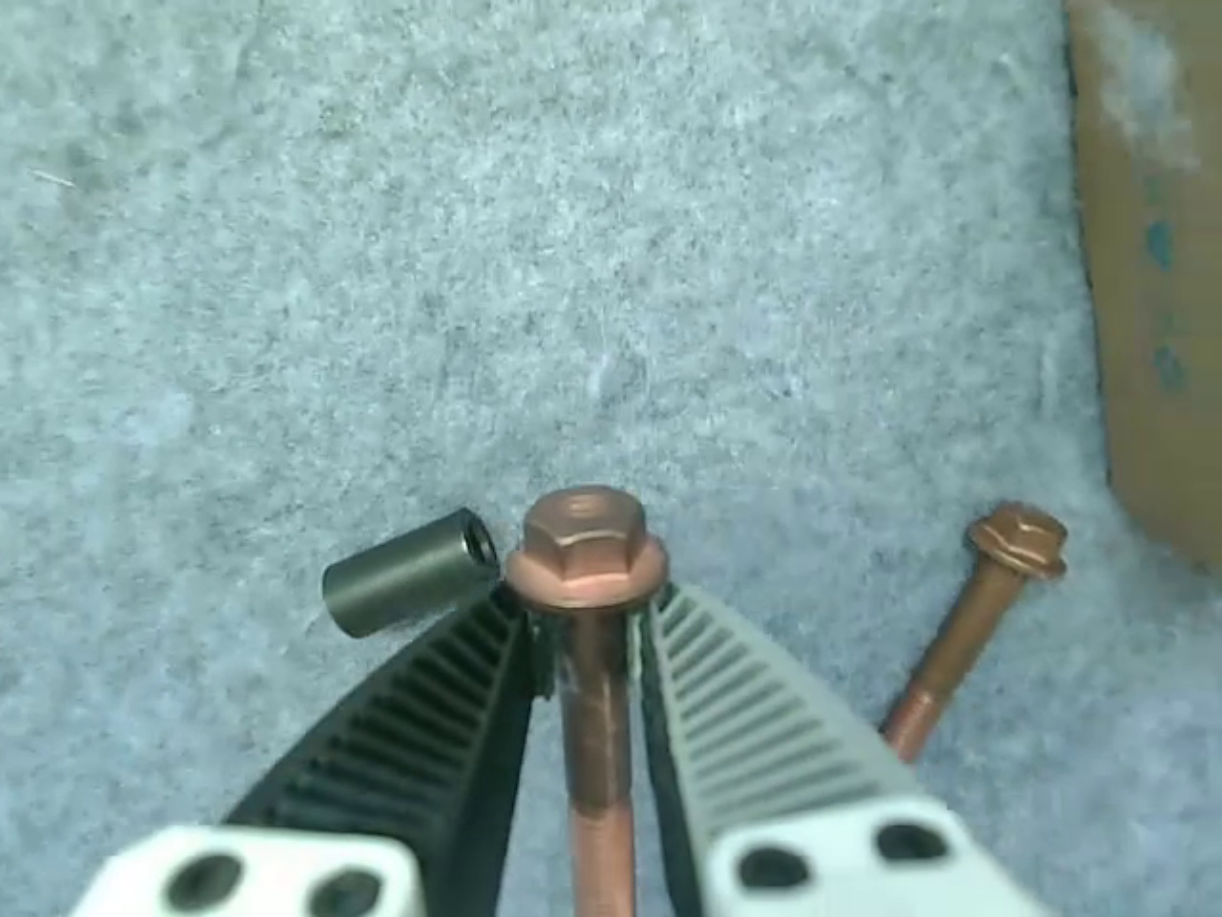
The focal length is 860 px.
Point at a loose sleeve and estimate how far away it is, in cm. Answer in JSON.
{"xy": [409, 572], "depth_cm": 18.0}
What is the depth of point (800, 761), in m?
0.09
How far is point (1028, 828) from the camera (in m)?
0.21
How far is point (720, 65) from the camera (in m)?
0.16
